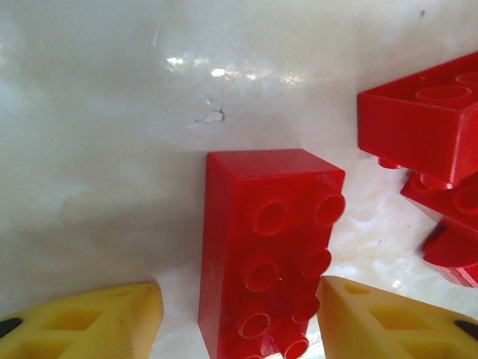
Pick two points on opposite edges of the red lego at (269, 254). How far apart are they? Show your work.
Actual span ~ 3.5 cm
Edge pixels: (203, 251), (330, 258)
Span in the image = sqrt((330 - 203)**2 + (258 - 251)**2) = 127 px
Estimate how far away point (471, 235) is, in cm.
11.6
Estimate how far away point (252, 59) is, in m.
0.073
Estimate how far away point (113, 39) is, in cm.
6.0
